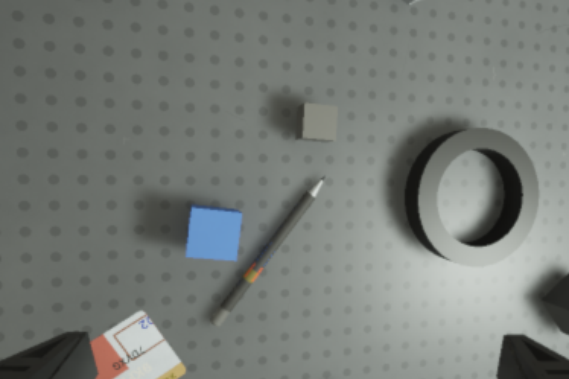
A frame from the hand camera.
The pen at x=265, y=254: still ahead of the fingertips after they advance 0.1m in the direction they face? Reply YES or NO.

YES.

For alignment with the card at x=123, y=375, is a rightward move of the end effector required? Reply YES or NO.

NO.

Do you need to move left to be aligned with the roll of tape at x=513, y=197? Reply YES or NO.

NO.

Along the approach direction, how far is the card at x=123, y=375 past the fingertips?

The axial distance from the jaws to the card at x=123, y=375 is 0.168m.

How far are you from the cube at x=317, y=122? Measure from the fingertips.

The straight-line distance between the gripper tips and the cube at x=317, y=122 is 0.242m.

